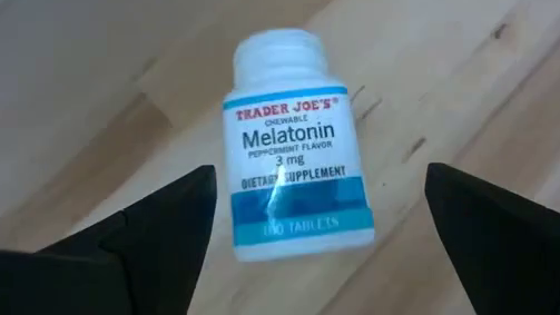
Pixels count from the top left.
est. length of the white bottle at [294, 150]	8.4 centimetres
the white bottle at [294, 150] breadth	4.7 centimetres
range to the white bottle at [294, 150]	12.5 centimetres
